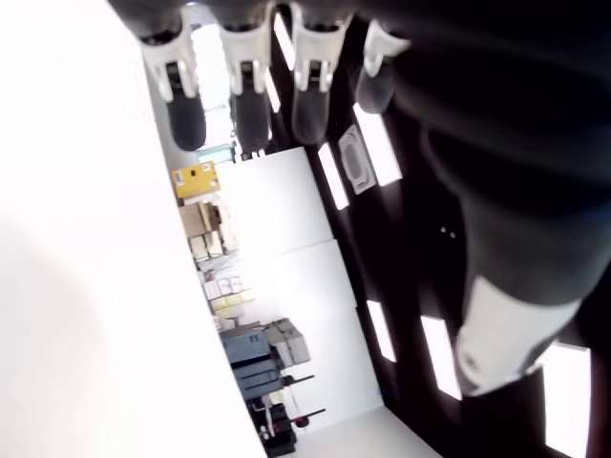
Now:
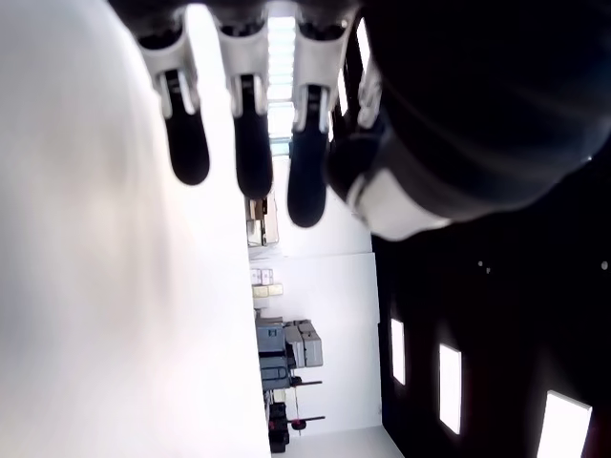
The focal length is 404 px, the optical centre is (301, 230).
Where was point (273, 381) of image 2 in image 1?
[265, 385]
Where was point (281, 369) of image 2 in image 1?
[271, 372]
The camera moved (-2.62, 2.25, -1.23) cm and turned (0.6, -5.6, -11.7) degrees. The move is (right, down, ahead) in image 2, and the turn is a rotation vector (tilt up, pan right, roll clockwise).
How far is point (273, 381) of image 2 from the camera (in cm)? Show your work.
In image 1: (265, 385)
Lens distortion: too large to triangulate
Estimated depth ≈ 433.0 cm
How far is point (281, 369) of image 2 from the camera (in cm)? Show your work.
In image 1: (271, 372)
Lens distortion: too large to triangulate
Estimated depth ≈ 432.5 cm
